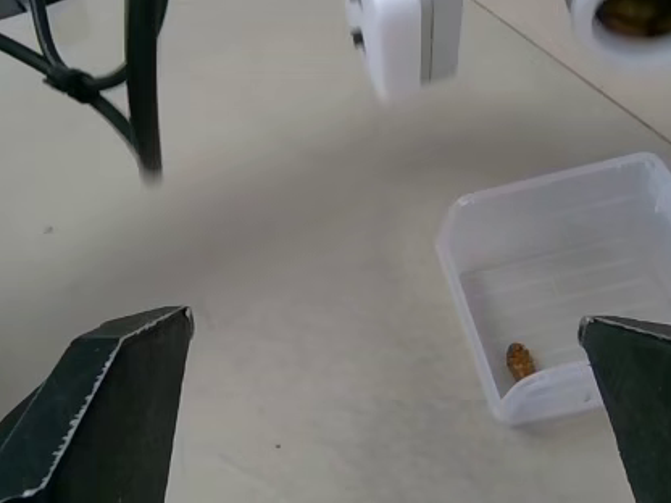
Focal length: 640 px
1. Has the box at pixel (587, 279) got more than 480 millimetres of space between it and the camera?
nope
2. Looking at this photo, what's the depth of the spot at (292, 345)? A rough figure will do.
It's 29 centimetres away.
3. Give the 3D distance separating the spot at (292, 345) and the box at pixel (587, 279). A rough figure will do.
Looks like 14 centimetres.
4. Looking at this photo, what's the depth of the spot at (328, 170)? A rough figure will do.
36 centimetres or so.
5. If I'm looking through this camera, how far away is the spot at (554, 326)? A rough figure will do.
Roughly 27 centimetres.
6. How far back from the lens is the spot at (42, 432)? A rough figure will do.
Maybe 6 centimetres.
